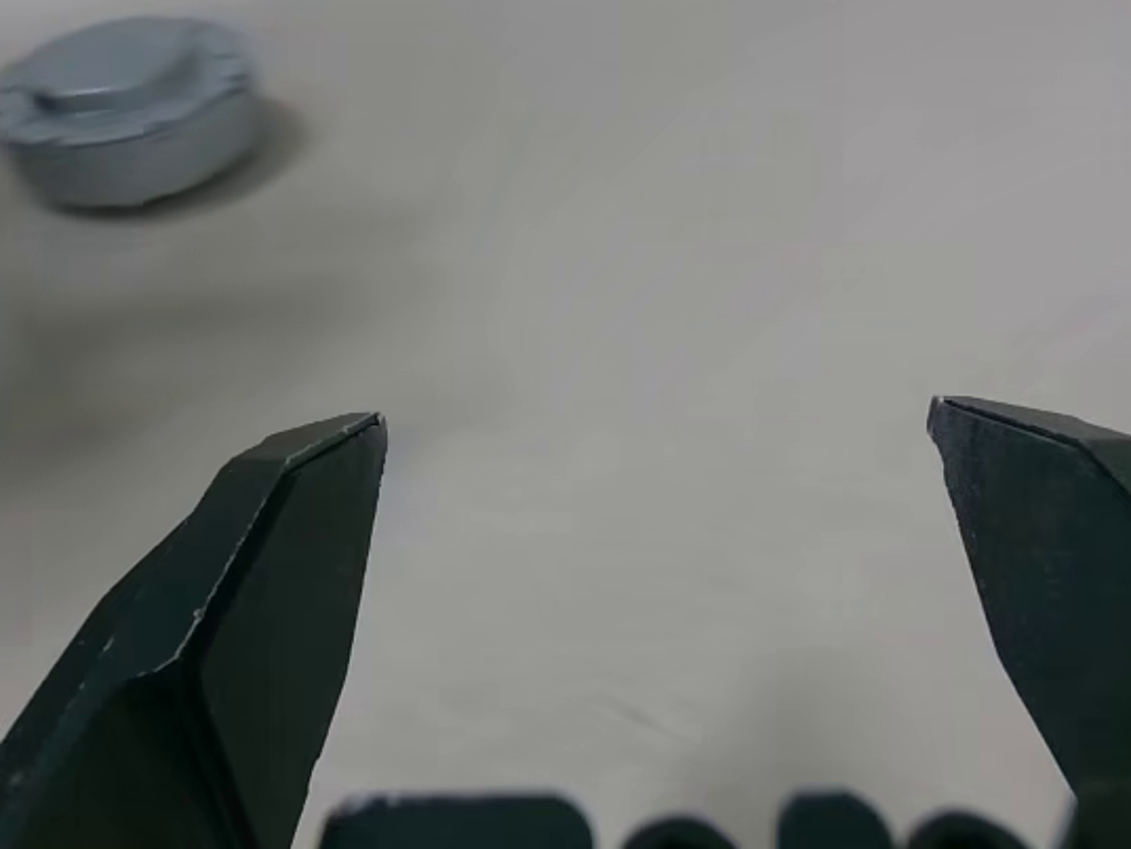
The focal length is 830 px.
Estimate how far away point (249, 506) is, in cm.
7.1
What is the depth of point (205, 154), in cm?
30.0
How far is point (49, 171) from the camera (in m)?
0.291
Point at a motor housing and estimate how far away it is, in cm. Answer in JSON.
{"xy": [121, 110], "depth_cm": 28.7}
